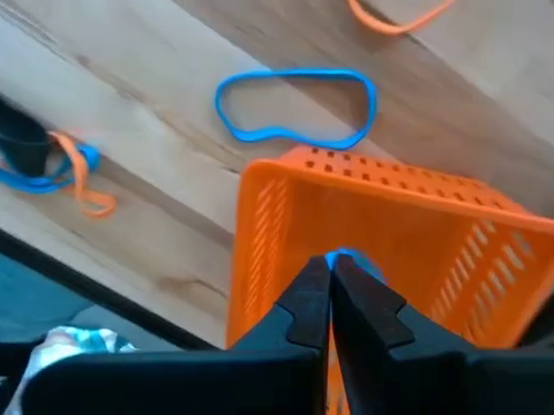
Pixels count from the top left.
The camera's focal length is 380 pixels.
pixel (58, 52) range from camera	178 mm
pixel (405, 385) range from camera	51 mm
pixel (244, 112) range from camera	174 mm
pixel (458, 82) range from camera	148 mm
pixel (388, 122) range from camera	162 mm
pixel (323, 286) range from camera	81 mm
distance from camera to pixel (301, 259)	208 mm
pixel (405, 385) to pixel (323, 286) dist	32 mm
